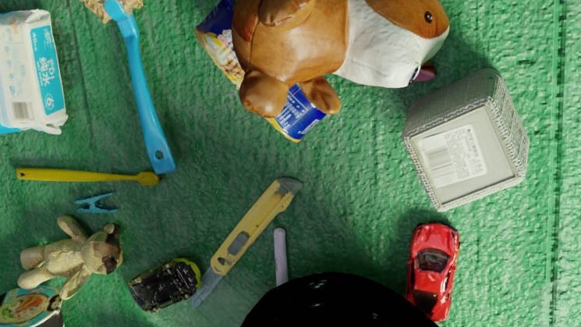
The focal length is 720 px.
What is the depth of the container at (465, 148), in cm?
62.5
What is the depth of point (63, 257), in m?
0.82
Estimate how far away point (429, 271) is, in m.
0.71
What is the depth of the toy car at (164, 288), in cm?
83.5
